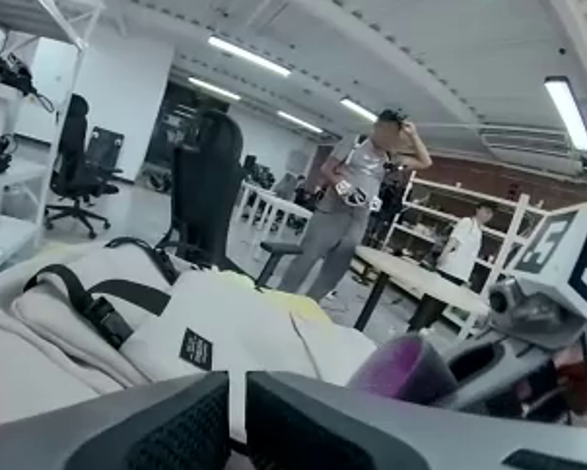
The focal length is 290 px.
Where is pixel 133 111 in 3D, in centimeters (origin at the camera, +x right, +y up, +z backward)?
(-284.2, 228.6, -457.7)

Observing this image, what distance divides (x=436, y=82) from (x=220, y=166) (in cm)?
358.2

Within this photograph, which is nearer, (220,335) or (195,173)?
(220,335)

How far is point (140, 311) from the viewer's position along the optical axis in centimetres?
24.4

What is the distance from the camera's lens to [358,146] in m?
2.144

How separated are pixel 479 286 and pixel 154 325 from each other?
177.73 inches

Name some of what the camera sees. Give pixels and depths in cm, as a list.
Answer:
- backpack (187, 329): 24.8 cm

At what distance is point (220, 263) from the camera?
1.142 metres

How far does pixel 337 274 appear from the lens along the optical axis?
239.5 cm

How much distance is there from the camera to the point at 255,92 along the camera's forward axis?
5105mm

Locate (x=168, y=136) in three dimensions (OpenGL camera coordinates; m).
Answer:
(-2.266, 1.840, -4.931)

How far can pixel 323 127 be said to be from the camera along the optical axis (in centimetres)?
555.5

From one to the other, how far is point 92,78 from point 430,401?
19.757ft

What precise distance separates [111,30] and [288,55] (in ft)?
10.492

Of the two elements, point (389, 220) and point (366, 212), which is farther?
point (389, 220)

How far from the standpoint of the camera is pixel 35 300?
6.32 inches

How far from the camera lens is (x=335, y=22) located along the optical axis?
2.629m

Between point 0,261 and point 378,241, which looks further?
point 378,241
